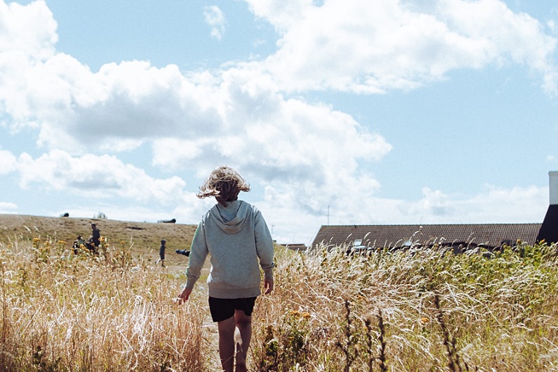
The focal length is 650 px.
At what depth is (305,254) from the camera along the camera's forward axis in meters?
11.6

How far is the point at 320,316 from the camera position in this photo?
7.26 m

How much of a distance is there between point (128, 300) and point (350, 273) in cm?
315

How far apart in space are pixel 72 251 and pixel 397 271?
4.69 metres

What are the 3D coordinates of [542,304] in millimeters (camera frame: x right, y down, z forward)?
(2635, 1199, 6776)

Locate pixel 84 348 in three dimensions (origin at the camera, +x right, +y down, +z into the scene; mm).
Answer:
(-1471, 1231, 4822)

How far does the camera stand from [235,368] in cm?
652

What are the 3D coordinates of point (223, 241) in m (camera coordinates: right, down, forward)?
(-0.54, 0.53, 6.19)

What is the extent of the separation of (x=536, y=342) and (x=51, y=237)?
23.9 feet

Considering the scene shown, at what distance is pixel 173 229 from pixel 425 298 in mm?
51491

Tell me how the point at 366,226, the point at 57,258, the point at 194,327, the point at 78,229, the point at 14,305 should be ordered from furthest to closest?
the point at 78,229 → the point at 366,226 → the point at 57,258 → the point at 194,327 → the point at 14,305

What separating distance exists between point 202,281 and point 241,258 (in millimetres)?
12982

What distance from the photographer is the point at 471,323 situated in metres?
5.84

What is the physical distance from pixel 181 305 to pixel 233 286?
27.2 inches

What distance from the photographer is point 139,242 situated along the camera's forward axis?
40926 mm

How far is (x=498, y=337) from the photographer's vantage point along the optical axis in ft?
17.3

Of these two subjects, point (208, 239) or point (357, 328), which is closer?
point (357, 328)

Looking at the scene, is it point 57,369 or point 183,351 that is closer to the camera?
point 57,369

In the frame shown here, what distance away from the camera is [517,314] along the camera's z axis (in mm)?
6168

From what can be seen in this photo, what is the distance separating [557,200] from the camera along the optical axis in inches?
861

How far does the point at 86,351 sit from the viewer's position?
15.9ft

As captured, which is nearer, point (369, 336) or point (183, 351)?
point (369, 336)

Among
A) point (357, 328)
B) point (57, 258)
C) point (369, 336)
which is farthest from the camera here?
point (57, 258)
